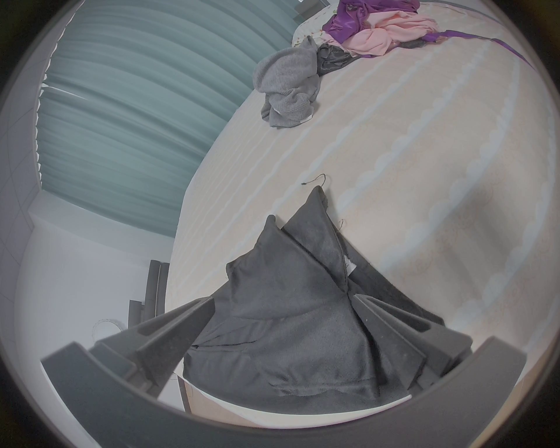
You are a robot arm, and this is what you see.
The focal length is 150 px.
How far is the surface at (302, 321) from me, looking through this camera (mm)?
About 142 millimeters from the camera.
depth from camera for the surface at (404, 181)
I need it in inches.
About 4.6 inches from the camera.
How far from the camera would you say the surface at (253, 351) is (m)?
It's roughly 0.171 meters from the lens.
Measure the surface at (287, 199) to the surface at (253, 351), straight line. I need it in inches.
My estimate is 9.0 inches.
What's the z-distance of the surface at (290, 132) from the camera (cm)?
It's roughly 27.9 centimeters from the lens.
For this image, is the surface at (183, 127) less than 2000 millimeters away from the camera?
Yes
